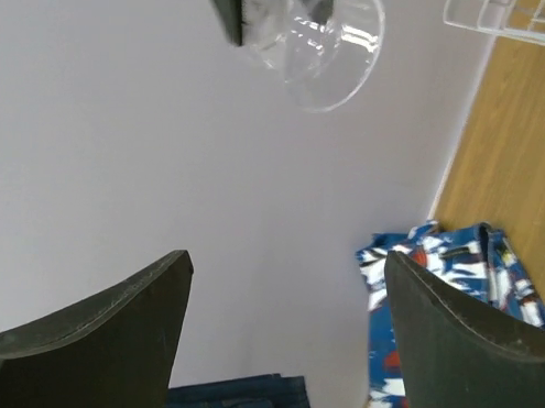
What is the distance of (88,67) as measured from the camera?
1.888 feet

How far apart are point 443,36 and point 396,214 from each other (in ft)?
0.86

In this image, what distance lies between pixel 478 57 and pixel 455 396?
0.61 meters

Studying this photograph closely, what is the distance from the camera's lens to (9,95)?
579 millimetres

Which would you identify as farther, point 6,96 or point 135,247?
point 135,247

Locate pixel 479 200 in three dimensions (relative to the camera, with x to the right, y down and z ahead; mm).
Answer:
(258, -4, 519)

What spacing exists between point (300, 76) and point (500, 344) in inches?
9.24

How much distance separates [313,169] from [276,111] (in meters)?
0.10

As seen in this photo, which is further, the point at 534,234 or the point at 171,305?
the point at 534,234

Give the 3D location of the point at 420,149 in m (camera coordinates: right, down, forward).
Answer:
(0.218, -0.081, 0.622)

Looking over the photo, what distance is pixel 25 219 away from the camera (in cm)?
64.3

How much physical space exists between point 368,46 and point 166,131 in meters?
0.40

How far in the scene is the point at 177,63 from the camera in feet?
1.90

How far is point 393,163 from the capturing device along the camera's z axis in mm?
630

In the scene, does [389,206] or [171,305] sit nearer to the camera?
[171,305]

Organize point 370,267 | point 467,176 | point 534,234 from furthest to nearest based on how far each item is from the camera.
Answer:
1. point 370,267
2. point 467,176
3. point 534,234

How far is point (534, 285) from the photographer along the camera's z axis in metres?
0.40

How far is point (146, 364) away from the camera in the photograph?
112 millimetres

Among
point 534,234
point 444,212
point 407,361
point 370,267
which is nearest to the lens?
point 407,361

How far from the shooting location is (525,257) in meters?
0.42

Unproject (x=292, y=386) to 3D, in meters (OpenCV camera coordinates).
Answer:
(0.027, 0.247, 0.579)

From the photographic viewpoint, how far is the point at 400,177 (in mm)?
637

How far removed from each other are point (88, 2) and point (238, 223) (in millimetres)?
347
